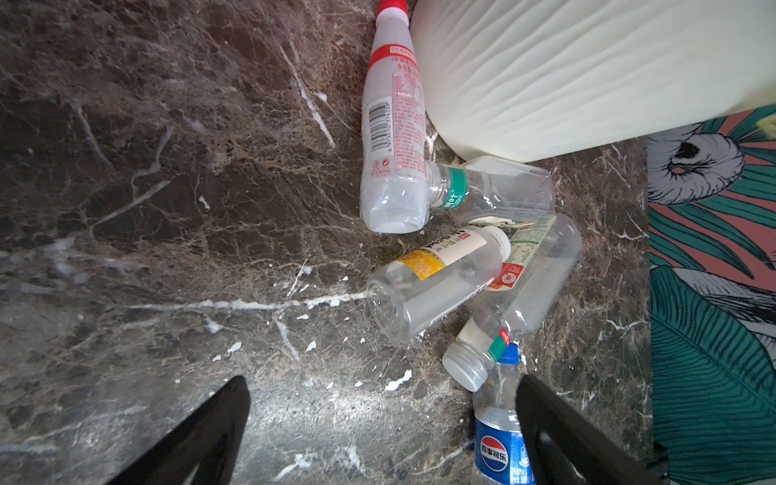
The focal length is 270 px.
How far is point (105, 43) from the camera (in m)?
0.17
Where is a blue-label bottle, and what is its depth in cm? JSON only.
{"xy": [499, 441], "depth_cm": 25.5}
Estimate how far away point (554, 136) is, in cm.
23.7
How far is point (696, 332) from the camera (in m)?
0.56
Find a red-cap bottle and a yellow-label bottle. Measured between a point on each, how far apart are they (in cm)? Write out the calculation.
Red-cap bottle: pixel (392, 125), depth: about 20.6 cm
Yellow-label bottle: pixel (433, 277), depth: about 21.2 cm
Gap in the image plane: about 11.3 cm
Depth gap = 21.2 - 20.6 = 0.6 cm
Straight-line distance = sqrt(gap in the image plane^2 + depth gap^2) = sqrt(11.3^2 + 0.6^2) = 11.3 cm
